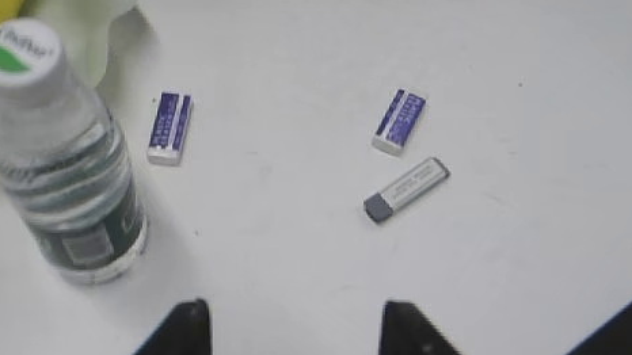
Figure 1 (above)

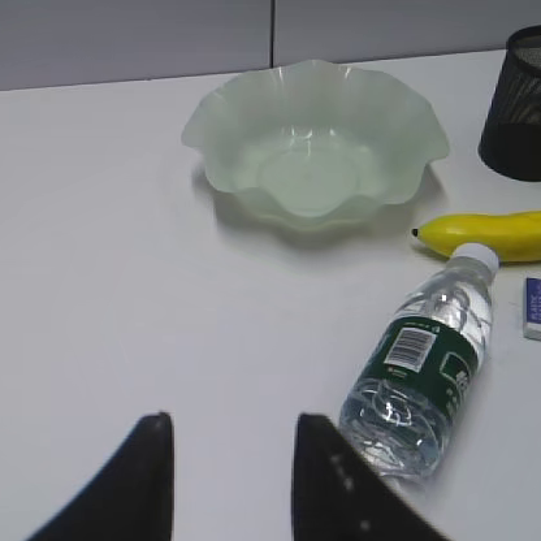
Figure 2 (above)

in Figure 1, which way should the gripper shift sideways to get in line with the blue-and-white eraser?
left
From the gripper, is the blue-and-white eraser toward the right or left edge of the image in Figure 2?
right
